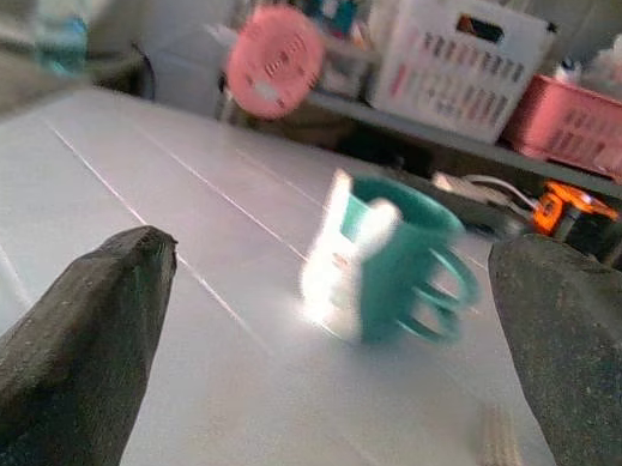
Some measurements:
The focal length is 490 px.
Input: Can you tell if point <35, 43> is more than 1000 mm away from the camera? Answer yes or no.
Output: No
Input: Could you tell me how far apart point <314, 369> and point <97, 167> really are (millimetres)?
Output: 299 mm
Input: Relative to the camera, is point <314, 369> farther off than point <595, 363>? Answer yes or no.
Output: Yes
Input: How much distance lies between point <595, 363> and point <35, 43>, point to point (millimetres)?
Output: 822 mm
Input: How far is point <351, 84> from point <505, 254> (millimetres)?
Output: 710 mm
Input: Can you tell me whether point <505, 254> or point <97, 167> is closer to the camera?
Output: Point <505, 254>
